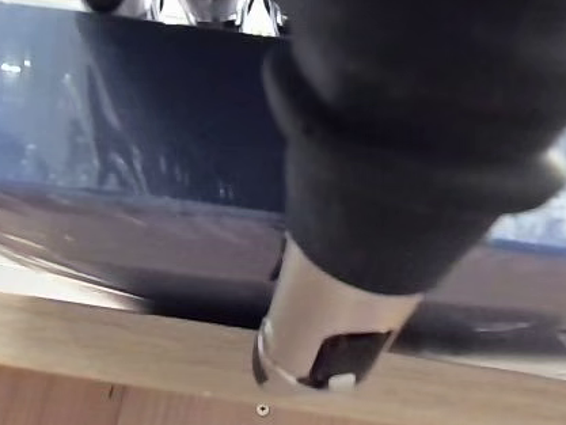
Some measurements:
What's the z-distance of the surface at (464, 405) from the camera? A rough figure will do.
approximately 11cm
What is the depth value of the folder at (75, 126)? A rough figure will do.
approximately 8cm
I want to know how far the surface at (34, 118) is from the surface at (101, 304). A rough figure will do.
approximately 7cm
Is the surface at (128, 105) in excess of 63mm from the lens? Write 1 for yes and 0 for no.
1
